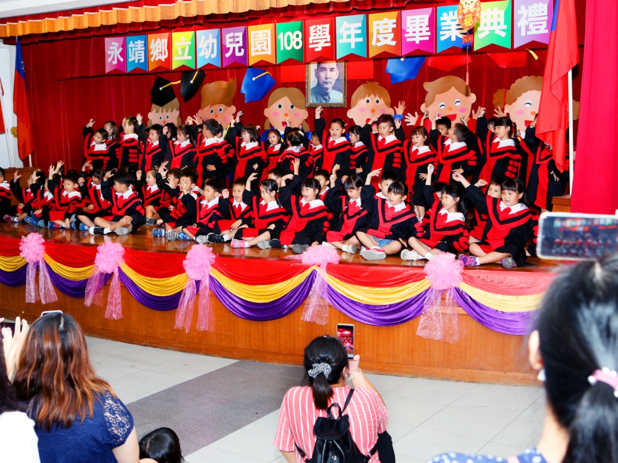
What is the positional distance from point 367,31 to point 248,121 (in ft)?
9.08

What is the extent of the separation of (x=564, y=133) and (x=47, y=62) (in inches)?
331

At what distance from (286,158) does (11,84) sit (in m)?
4.97

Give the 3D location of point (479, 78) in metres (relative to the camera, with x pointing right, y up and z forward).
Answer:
(2.00, 1.79, 7.70)

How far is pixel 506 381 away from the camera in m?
4.49

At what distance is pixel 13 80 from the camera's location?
9.98 m

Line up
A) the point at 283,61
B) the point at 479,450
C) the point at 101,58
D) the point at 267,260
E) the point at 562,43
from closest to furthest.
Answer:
the point at 479,450
the point at 562,43
the point at 267,260
the point at 283,61
the point at 101,58

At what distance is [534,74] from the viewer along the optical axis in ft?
24.3

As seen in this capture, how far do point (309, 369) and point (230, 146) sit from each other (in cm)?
630

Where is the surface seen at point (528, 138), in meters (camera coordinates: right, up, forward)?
(2.27, 0.96, 6.83)

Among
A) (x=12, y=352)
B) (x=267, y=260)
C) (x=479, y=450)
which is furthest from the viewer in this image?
(x=267, y=260)

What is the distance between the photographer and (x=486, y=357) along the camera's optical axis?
4.51m

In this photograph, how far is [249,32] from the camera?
7.49 metres

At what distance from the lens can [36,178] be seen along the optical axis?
29.3 ft

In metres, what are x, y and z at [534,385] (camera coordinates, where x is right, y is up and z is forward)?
(1.51, -1.03, 4.43)

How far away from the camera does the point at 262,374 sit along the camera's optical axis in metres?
4.83

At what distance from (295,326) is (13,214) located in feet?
16.8

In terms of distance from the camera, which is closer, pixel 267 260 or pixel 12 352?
pixel 12 352

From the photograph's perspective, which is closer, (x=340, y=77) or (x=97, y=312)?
(x=97, y=312)

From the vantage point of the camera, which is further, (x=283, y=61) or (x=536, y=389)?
(x=283, y=61)

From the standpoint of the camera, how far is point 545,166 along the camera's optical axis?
6598mm

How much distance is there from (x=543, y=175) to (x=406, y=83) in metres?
2.30

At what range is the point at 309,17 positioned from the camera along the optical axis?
24.8 feet
